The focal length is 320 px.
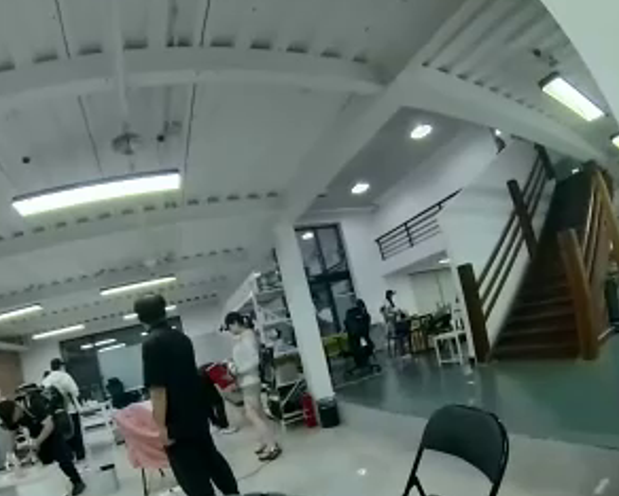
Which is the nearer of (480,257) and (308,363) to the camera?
(308,363)

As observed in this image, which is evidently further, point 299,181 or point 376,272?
point 376,272

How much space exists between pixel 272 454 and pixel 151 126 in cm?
315.1

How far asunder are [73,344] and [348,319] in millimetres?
4659

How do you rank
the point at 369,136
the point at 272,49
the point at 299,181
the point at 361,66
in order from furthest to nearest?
1. the point at 299,181
2. the point at 369,136
3. the point at 361,66
4. the point at 272,49

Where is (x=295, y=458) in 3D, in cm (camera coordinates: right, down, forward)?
(-9.2, 200.7, 263.1)

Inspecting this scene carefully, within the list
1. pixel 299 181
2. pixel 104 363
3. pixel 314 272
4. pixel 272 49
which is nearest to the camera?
pixel 272 49

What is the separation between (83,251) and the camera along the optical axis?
12.154 feet

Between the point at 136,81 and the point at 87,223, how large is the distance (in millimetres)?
2112

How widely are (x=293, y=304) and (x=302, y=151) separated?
6.081ft

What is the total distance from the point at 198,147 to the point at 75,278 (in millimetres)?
3426

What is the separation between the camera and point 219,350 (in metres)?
4.894

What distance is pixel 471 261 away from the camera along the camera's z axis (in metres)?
4.370

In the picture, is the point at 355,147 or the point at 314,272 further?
the point at 314,272

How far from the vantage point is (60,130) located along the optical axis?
188.7 centimetres

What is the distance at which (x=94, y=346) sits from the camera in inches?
170.25

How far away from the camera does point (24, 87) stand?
1.274m

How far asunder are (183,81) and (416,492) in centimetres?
288.6

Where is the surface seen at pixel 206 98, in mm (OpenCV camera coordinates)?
(-690, -1086, 2218)

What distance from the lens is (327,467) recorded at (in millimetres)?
2323

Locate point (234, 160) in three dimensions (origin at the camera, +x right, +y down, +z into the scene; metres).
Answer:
(-0.698, -0.860, 3.089)

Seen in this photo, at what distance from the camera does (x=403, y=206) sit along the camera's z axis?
633.1 cm

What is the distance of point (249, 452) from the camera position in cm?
301.7
